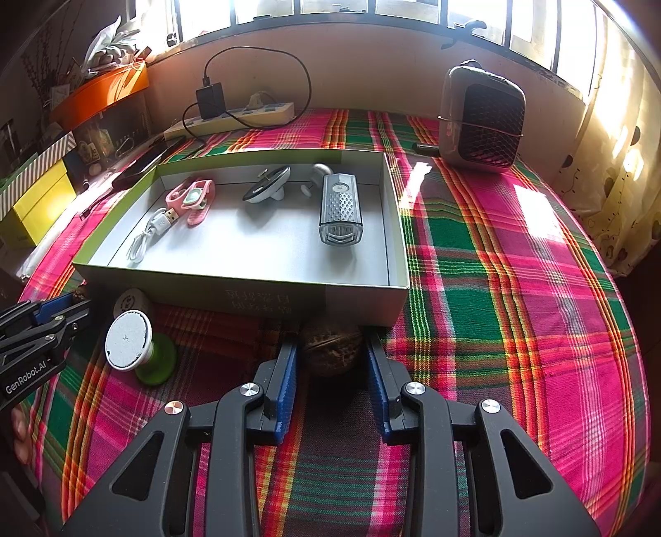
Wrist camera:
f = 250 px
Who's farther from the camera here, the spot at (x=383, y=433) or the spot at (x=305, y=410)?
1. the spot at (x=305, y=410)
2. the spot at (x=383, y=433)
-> 1
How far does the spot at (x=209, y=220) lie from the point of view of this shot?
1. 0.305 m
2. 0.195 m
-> 2
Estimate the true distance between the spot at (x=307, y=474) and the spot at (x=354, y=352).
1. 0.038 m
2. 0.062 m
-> 2
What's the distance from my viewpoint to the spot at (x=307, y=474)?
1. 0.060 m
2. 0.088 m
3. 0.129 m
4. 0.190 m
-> 2
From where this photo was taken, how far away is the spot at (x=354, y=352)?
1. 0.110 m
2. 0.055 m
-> 1
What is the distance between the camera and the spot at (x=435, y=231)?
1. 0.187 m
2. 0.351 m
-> 1
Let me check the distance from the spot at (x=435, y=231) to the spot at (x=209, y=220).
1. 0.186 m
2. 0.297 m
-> 1
